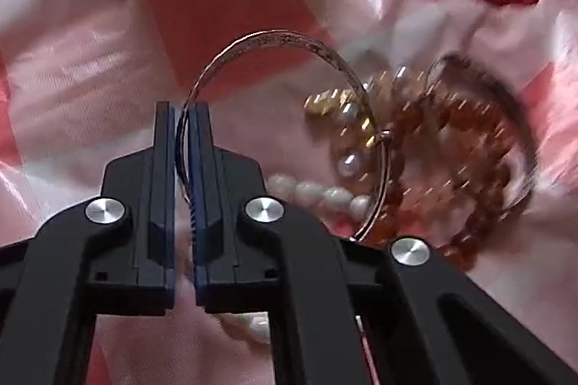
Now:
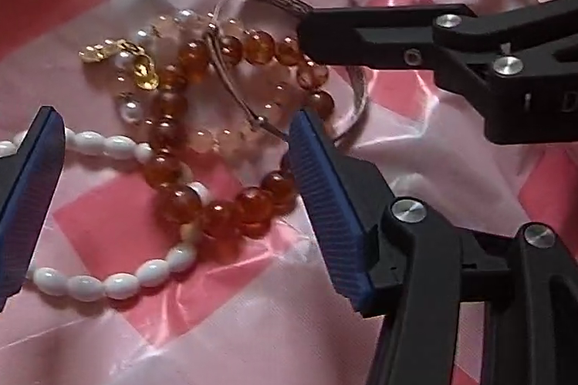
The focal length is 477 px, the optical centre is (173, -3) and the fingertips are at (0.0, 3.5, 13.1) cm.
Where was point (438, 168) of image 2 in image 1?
out of view
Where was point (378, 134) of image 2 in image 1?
[544, 203]
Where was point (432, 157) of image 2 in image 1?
out of view
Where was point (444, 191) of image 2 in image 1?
out of view
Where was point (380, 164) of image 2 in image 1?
[543, 231]
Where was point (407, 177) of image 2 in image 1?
[562, 244]
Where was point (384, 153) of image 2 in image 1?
[547, 222]
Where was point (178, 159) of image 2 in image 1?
[395, 217]
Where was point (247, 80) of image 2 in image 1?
[442, 142]
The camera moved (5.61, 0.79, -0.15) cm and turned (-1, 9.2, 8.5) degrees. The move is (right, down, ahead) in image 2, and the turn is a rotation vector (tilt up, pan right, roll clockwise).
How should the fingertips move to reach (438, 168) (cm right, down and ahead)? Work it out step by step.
Match in image 1: out of view, so can't triangulate
Estimated depth ≈ 13.5 cm
Right of the camera ≈ 9.0 cm
Down from the camera ≈ 5.8 cm
Offset = (right, down, depth) − fingertips = (9.0, 5.8, 13.5) − (0.0, 3.5, 13.1) = (9.0, 2.3, 0.4) cm
Would the fingertips close on that exact spot? no
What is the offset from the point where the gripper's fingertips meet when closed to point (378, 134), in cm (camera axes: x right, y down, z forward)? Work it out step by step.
Match in image 1: (544, 203)
Lens distortion: too large to triangulate
Estimated depth ≈ 15.0 cm
Right of the camera ≈ 7.1 cm
Down from the camera ≈ 4.8 cm
Offset = (right, down, depth) − fingertips = (7.1, 4.8, 15.0) − (0.0, 3.5, 13.1) = (7.1, 1.3, 1.9) cm
Would the fingertips close on that exact spot? no
